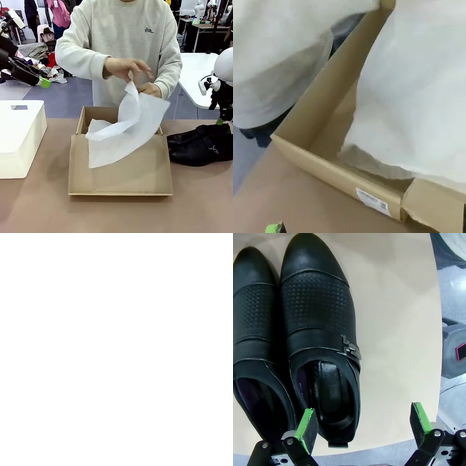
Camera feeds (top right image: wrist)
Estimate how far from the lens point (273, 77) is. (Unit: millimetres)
702 millimetres
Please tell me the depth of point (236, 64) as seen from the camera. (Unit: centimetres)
27.2 centimetres
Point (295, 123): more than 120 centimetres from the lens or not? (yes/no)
no
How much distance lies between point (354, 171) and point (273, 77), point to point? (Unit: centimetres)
29.8 centimetres
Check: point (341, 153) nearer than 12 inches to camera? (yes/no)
no
